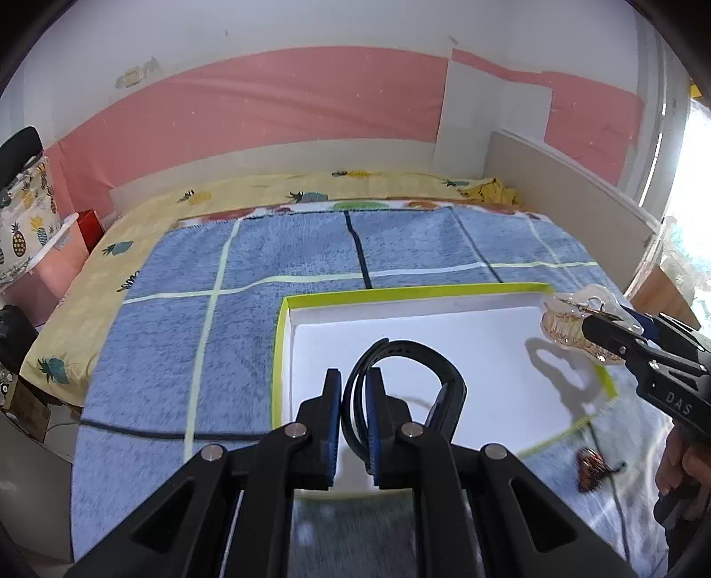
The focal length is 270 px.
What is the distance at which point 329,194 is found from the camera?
3.493 ft

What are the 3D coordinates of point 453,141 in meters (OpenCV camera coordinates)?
(0.503, -0.809, 1.104)

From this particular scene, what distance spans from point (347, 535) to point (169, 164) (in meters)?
1.468

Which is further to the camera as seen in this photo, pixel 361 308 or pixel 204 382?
pixel 361 308

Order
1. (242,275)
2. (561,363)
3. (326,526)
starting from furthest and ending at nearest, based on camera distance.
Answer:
1. (242,275)
2. (561,363)
3. (326,526)

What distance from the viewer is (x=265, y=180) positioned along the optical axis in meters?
1.128

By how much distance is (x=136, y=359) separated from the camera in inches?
7.65

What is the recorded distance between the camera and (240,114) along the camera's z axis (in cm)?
90.3

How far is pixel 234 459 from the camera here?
0.065 meters

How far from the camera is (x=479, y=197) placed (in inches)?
42.09

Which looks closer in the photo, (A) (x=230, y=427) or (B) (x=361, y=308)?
(A) (x=230, y=427)

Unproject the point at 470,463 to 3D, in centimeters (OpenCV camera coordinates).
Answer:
(3.4, 4.5, 6.3)

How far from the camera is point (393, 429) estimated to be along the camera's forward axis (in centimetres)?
7.6

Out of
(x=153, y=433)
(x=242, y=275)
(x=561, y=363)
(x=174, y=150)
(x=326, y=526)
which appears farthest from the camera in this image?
(x=174, y=150)

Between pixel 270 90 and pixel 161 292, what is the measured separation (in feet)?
3.557

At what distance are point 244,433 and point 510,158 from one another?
141.0 cm

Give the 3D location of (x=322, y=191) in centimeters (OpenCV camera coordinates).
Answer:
(-12.2, -47.9, 107.8)

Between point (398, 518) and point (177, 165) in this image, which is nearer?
point (398, 518)

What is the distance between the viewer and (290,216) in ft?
1.202

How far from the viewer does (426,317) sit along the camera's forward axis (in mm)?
247

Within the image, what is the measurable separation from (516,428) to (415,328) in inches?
4.90

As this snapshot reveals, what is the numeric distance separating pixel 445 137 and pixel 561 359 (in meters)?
1.259

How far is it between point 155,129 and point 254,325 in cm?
132.2
